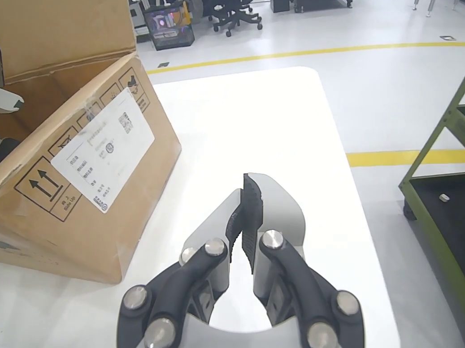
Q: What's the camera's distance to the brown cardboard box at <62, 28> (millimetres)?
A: 255 mm
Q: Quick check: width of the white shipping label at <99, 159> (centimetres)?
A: 7.1 cm
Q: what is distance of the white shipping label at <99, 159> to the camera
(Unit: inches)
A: 8.4 in
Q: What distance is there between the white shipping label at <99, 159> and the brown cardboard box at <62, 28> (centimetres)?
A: 20.5 cm
